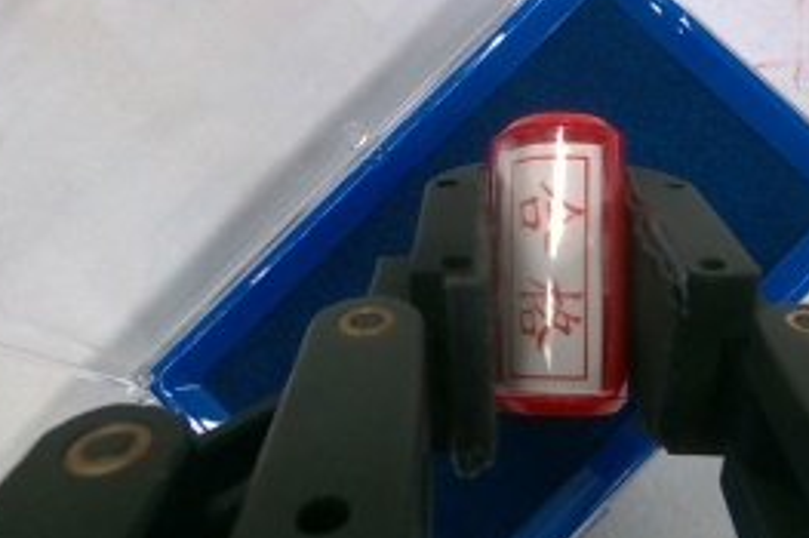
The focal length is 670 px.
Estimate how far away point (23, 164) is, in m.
0.156
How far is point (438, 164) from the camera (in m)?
0.140
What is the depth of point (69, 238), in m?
0.154
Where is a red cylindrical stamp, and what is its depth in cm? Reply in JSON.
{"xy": [558, 149], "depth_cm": 10.4}
